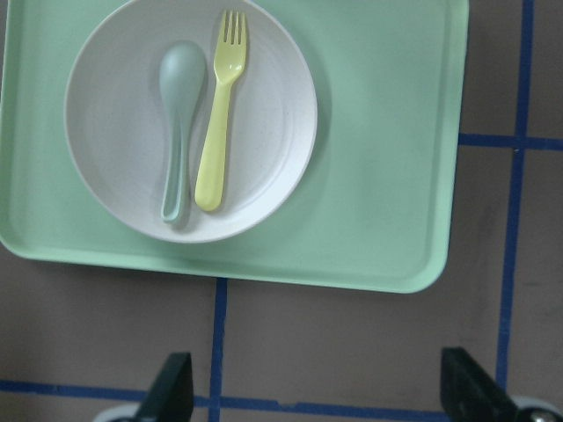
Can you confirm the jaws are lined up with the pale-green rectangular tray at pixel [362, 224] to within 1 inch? No
